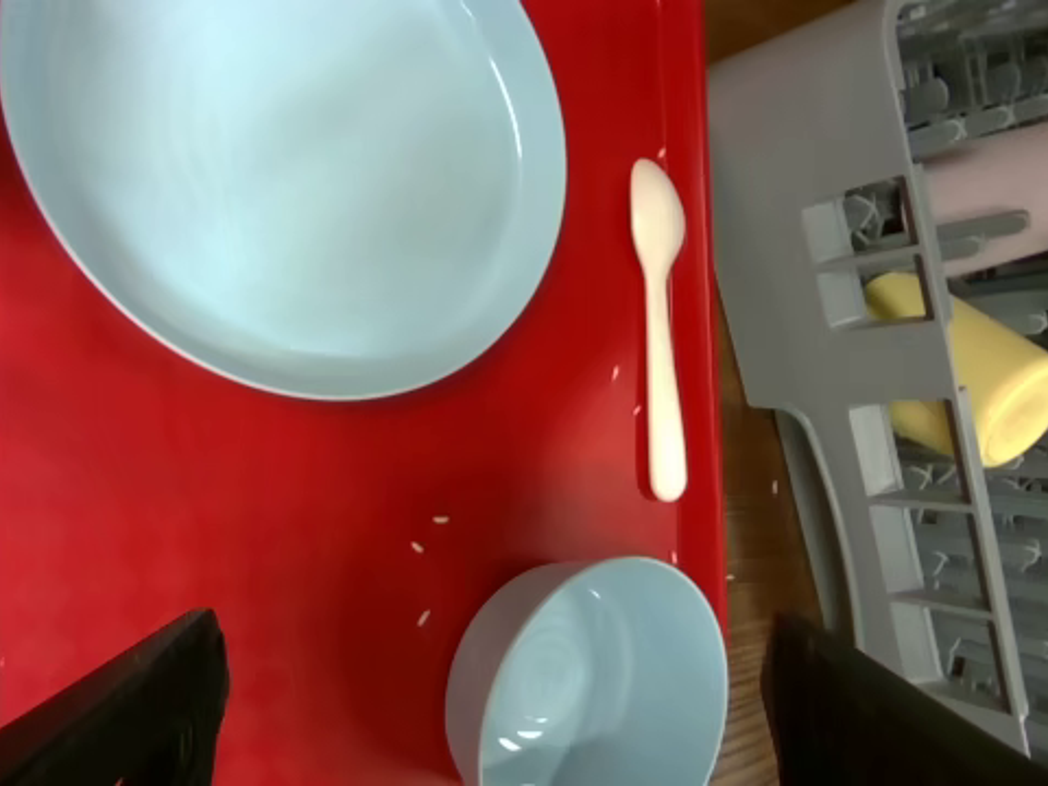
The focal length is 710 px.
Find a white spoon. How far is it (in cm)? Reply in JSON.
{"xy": [658, 210], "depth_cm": 32.5}
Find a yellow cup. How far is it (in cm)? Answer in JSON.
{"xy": [1011, 374], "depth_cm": 31.4}
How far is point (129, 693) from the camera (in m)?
0.07
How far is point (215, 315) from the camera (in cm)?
22.4
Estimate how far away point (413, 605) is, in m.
0.26
